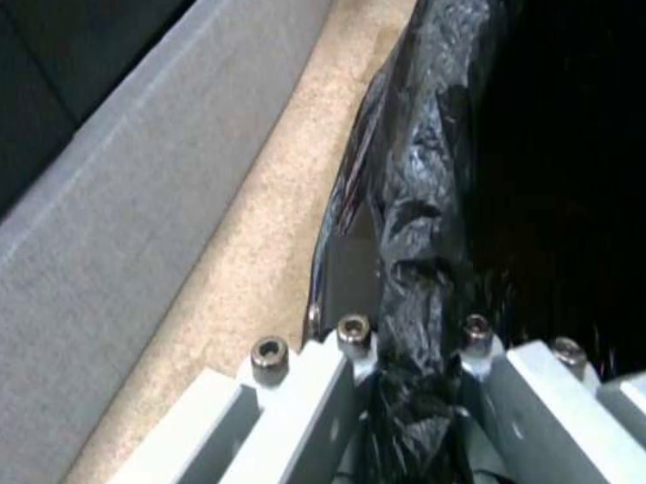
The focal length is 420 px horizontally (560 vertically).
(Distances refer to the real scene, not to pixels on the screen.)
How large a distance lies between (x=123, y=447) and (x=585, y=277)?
1.460 ft

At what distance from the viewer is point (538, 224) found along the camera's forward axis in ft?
0.718

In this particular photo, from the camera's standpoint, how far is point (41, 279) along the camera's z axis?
1.331 ft

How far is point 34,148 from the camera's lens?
16.32 inches

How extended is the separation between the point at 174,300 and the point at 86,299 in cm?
11.5

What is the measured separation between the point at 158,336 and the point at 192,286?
0.061 meters

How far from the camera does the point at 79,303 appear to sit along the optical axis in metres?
0.438

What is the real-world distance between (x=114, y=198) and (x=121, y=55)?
131 mm

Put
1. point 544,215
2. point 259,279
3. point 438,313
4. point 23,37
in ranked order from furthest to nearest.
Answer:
point 259,279 → point 23,37 → point 544,215 → point 438,313

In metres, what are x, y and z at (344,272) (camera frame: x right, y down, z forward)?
(0.006, 0.006, 0.113)

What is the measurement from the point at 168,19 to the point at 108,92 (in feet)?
0.386

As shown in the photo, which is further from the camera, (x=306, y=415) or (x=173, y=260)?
(x=173, y=260)

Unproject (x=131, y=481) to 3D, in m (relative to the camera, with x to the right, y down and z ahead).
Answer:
(-0.030, 0.028, 0.068)

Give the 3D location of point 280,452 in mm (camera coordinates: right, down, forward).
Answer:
(-7, 26, 70)

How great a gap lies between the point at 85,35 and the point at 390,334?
1.562 ft

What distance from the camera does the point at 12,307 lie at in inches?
15.24

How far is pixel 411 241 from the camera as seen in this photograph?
0.101 m

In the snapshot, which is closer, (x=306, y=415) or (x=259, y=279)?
(x=306, y=415)

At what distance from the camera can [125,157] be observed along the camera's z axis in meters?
0.468

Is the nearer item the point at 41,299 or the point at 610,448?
the point at 610,448

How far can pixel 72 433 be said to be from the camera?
0.446 meters

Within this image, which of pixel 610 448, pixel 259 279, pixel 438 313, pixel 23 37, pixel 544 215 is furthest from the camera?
pixel 259 279

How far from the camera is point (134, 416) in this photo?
471 mm
